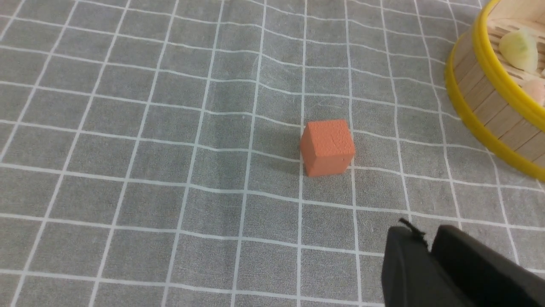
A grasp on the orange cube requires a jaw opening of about 5 cm.
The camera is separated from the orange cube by 32 cm.
